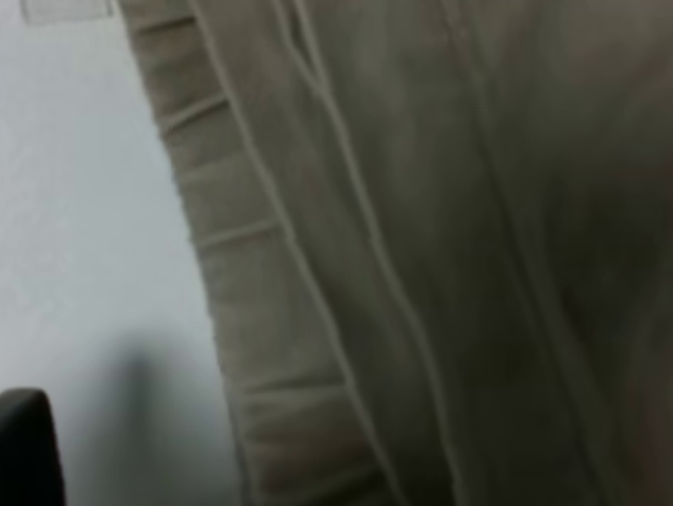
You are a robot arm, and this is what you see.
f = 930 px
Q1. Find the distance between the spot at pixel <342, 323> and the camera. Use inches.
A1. about 5.6 inches

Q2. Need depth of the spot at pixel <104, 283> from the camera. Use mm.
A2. about 156 millimeters

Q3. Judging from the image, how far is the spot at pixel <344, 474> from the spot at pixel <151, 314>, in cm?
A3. about 4.3 centimeters

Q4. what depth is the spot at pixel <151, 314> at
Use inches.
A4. about 6.2 inches

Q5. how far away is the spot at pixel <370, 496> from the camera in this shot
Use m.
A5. about 0.143 meters

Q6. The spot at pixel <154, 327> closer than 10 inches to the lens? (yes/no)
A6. yes

